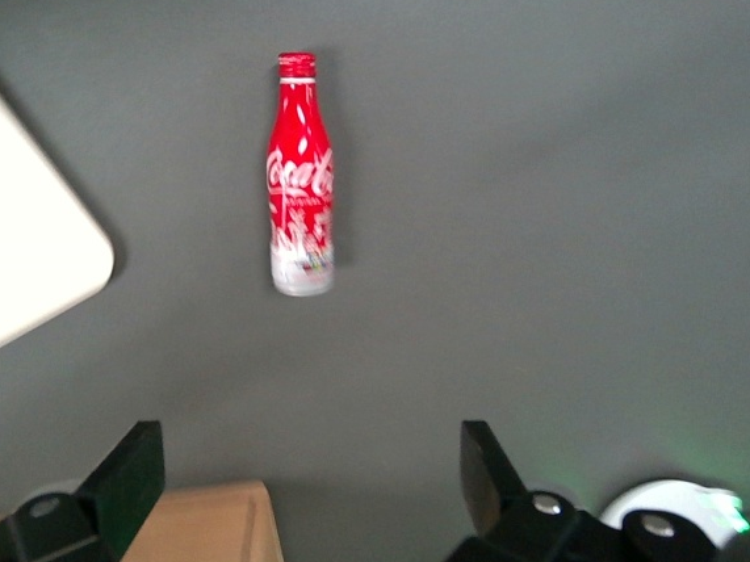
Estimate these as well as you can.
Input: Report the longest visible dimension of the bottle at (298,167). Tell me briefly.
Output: About 19.2 cm, I think.
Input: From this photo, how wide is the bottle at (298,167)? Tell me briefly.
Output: Maybe 5.2 cm.
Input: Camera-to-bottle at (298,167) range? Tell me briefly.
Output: Roughly 38.7 cm.
